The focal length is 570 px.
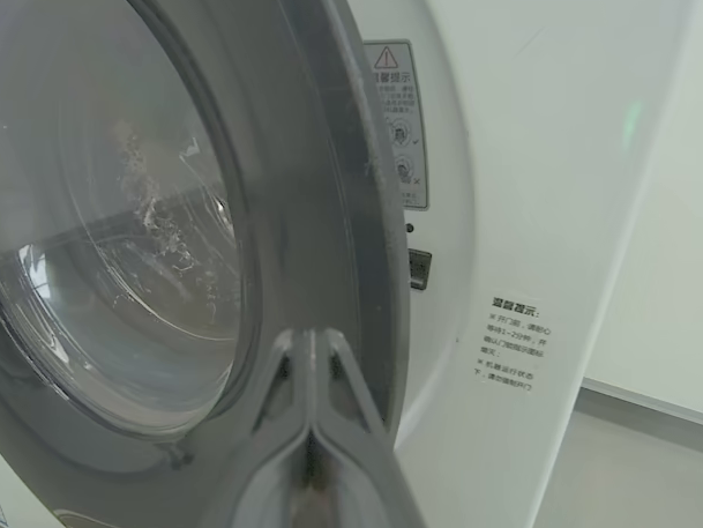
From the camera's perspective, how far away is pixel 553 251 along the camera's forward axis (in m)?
0.23

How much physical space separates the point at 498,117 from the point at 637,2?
0.05 metres

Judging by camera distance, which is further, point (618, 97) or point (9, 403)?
point (9, 403)

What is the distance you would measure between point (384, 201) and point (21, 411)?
1.084 feet

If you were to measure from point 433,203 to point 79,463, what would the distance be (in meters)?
0.27

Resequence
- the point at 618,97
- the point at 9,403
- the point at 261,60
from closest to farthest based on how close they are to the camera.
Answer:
the point at 261,60
the point at 618,97
the point at 9,403

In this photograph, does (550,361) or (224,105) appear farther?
(550,361)

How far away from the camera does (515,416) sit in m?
0.26

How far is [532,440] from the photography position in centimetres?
26.2

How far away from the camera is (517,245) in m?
0.23

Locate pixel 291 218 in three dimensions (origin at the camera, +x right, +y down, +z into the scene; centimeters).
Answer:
(-1.8, -1.3, 17.1)

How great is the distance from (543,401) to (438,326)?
0.180 feet

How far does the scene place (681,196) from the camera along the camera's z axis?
0.70m

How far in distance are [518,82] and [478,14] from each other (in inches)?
1.08

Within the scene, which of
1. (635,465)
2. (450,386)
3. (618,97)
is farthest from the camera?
(635,465)

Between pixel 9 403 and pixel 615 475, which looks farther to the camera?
pixel 615 475

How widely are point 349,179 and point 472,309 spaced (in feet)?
0.39

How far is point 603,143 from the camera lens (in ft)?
0.68

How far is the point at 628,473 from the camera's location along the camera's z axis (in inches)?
30.31

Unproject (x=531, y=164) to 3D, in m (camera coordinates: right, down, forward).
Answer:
(0.065, -0.036, 0.219)

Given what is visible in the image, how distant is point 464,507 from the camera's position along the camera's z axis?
0.29 meters

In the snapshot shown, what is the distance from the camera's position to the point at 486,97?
0.709ft

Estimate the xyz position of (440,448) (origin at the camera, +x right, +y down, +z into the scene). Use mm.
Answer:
(43, 91, 282)
